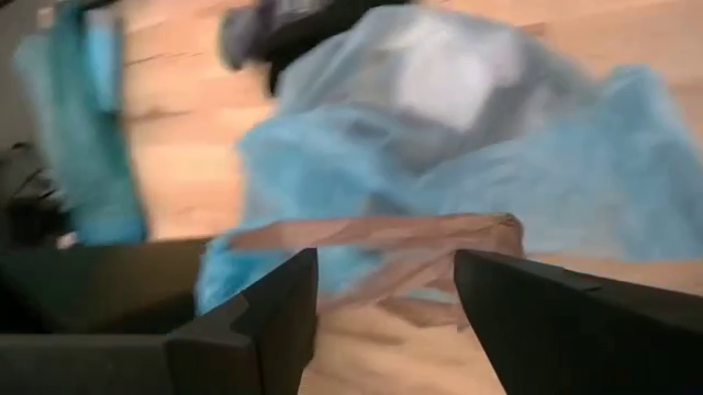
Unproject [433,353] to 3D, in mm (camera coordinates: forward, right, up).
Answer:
(332, 76, -145)

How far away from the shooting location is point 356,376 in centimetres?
38.2

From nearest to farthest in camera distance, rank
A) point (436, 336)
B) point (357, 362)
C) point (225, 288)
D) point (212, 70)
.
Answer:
point (225, 288) < point (436, 336) < point (357, 362) < point (212, 70)

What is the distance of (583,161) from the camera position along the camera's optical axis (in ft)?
0.816

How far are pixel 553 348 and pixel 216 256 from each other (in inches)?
7.46

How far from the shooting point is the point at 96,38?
553 mm

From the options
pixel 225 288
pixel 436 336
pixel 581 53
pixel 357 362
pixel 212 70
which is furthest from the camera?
pixel 212 70

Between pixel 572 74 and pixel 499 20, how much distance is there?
0.229 ft

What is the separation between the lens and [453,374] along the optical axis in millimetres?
324

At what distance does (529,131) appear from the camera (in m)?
0.264

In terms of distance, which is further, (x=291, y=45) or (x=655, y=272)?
(x=291, y=45)

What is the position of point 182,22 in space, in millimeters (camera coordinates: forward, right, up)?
(478, -230, 242)

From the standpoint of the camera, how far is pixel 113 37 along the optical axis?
55.4 centimetres

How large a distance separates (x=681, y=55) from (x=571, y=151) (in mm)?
82

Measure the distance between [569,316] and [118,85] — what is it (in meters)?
0.699

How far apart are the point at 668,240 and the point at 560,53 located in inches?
5.76

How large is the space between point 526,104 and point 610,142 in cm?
6.0

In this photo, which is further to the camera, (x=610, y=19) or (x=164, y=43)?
(x=164, y=43)

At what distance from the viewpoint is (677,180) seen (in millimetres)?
223

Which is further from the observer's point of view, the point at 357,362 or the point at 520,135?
the point at 357,362

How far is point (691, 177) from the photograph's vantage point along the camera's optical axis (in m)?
0.220

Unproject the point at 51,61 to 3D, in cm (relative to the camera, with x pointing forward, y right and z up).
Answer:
(57.4, -49.2, 22.6)

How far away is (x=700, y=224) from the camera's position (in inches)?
8.54
